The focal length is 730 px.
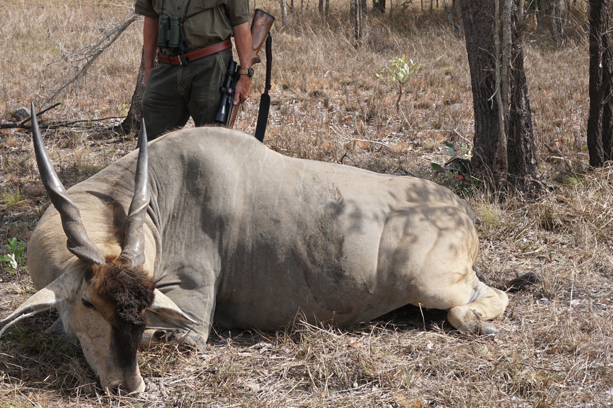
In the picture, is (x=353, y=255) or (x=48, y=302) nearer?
(x=48, y=302)

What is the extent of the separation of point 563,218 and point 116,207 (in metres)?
3.72

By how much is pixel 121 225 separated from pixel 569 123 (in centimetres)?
665

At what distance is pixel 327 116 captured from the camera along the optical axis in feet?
30.6

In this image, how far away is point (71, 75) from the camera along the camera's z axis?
1074cm

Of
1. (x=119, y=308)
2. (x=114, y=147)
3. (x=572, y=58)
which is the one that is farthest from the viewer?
(x=572, y=58)

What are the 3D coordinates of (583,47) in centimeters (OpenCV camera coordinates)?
(533, -304, 1410)

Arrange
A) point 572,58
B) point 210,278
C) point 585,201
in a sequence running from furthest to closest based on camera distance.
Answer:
point 572,58 → point 585,201 → point 210,278

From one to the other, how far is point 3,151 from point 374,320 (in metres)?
4.93

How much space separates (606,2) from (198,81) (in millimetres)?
3941

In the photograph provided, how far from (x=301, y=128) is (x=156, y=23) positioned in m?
3.15

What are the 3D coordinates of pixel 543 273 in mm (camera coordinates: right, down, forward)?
(1615, 471, 5079)

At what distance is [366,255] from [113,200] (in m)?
1.51

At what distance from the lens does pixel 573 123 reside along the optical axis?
8976mm

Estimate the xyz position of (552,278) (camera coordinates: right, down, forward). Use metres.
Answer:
(1.64, 0.49, 4.98)

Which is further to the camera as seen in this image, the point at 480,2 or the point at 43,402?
the point at 480,2

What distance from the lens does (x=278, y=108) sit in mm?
9771

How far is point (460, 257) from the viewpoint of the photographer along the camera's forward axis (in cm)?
452

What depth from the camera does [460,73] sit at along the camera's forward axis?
11693 millimetres

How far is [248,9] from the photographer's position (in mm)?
5666

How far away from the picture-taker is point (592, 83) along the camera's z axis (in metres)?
7.08

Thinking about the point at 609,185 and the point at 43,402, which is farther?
the point at 609,185

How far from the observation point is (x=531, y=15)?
19569 millimetres
